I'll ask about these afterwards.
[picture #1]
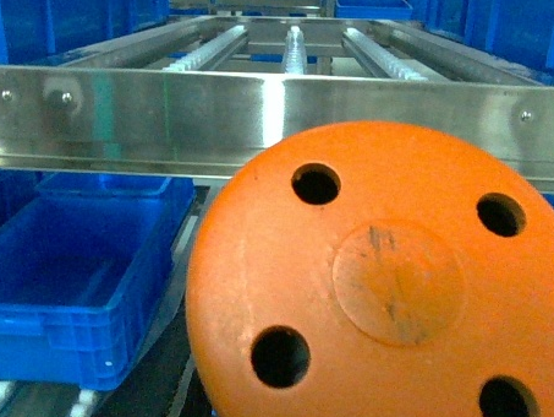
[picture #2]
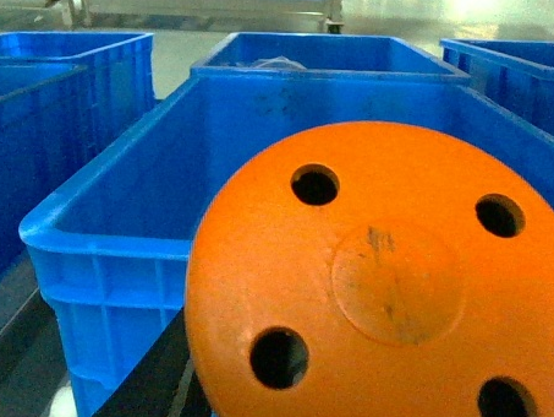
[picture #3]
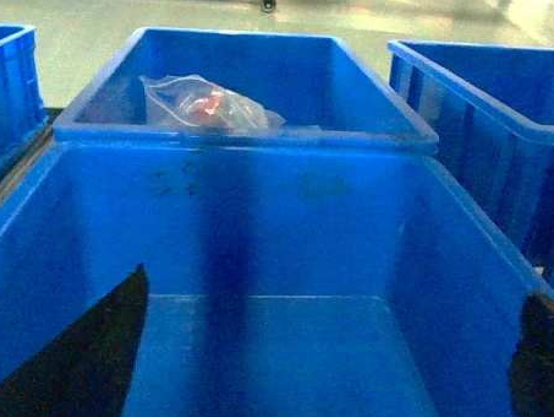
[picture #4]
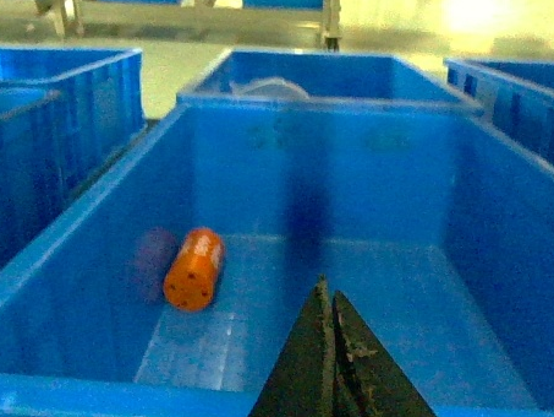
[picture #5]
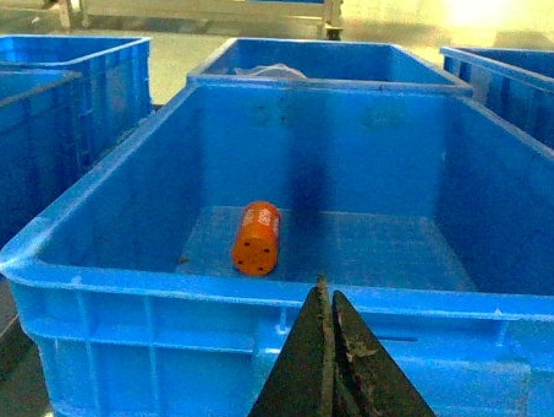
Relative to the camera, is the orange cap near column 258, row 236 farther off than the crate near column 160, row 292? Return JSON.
{"value": true}
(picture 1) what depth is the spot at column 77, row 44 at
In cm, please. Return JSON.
{"value_cm": 64.0}
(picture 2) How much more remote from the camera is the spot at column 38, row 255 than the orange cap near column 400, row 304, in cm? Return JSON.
{"value_cm": 13.9}
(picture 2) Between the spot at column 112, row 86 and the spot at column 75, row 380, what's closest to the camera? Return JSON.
{"value": "spot at column 75, row 380"}
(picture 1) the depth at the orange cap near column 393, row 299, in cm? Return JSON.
{"value_cm": 7.2}
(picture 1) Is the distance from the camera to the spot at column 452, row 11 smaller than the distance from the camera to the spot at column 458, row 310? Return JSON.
{"value": false}
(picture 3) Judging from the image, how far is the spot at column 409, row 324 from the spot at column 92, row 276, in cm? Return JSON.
{"value_cm": 28.6}
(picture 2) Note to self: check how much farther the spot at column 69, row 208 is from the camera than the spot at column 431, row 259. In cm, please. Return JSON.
{"value_cm": 16.4}
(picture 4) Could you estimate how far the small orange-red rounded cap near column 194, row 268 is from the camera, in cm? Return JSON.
{"value_cm": 42.8}
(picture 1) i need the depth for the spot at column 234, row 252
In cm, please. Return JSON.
{"value_cm": 7.5}
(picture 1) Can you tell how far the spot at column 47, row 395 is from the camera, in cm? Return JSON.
{"value_cm": 81.7}
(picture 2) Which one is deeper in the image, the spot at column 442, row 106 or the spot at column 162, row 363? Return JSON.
{"value": "spot at column 442, row 106"}
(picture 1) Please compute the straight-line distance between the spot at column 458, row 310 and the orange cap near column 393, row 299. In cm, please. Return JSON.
{"value_cm": 1.0}
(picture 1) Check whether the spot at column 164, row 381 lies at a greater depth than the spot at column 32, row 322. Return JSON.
{"value": false}
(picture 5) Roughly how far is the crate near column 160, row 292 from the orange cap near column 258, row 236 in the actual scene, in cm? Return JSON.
{"value_cm": 28.7}
